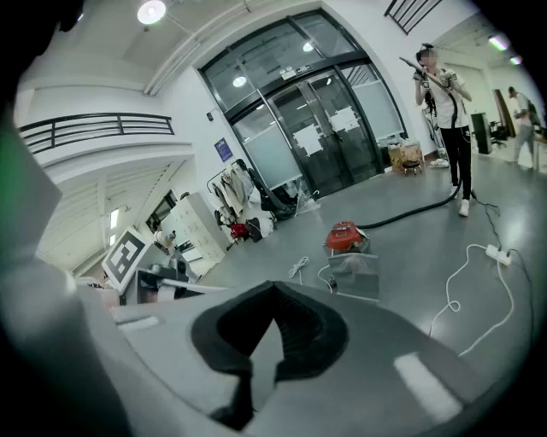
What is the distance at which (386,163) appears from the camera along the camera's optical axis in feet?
7.328

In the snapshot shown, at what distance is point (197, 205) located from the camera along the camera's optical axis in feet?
9.305

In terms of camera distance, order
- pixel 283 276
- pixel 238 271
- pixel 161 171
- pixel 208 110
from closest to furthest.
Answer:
pixel 283 276
pixel 238 271
pixel 208 110
pixel 161 171

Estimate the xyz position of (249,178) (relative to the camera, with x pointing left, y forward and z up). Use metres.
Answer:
(0.495, 2.411, 0.754)

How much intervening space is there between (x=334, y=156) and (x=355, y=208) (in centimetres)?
132.7

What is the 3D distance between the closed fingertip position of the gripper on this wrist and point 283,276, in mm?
1332

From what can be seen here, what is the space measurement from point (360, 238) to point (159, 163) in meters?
3.482

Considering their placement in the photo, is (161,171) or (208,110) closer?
(208,110)

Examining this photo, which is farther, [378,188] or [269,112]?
[269,112]

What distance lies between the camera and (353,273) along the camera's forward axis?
24.13 inches

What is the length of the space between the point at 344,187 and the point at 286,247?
1.936 m

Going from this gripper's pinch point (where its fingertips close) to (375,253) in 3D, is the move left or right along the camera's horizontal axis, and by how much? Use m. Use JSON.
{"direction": "right", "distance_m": 0.902}

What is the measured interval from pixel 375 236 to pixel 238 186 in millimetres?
2181

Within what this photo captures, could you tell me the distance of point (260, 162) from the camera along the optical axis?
9.118 ft

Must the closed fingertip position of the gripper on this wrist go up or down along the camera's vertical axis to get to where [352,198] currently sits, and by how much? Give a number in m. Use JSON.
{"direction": "up", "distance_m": 0.390}

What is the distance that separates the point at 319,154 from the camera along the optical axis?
2.457m

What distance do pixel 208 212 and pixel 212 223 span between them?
306 millimetres

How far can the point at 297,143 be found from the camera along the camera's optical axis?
2449 millimetres

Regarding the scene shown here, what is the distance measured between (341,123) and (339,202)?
1.662 metres

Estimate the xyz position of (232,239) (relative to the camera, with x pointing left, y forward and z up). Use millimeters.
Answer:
(1093, 3185, -561)

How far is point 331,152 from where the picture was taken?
2386 mm

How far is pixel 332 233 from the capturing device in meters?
0.821

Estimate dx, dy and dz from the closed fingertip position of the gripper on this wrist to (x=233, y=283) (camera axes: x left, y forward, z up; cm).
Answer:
(54.2, 147.0, -83.8)

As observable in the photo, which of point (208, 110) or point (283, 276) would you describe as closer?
point (283, 276)

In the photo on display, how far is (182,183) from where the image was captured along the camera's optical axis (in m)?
2.988

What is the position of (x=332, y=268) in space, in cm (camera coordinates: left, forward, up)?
(-34.4, 69.4, -30.1)

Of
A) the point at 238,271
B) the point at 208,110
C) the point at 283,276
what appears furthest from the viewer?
the point at 208,110
